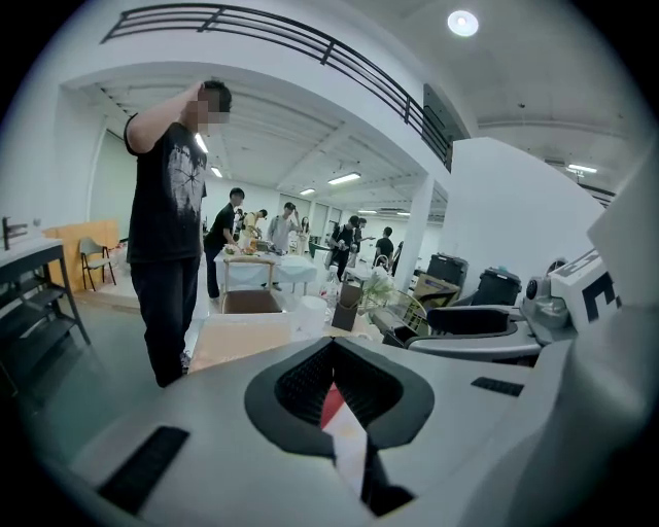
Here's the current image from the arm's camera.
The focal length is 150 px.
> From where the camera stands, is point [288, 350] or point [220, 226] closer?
point [288, 350]
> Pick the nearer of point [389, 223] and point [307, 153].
point [307, 153]
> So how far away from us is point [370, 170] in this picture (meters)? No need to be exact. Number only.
3.1
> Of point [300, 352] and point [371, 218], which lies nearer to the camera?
point [300, 352]
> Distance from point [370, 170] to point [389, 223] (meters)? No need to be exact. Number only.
2.0
